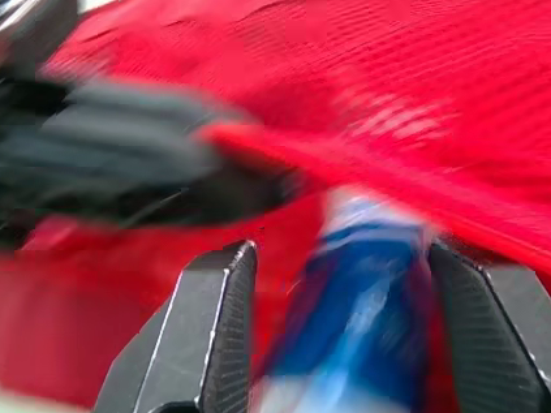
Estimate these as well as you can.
Depth check: which is nearer the camera, pixel 48,194 or pixel 543,360?
Answer:
Pixel 543,360
Distance between pixel 20,351 and pixel 179,154 please
Use centimeters.
Answer:
11.5 cm
how far pixel 7,142 from pixel 5,371
Use centimeters.
Answer:
10.0 cm
Depth reading at pixel 179,154? Use centimeters.
Answer:
9.8 cm
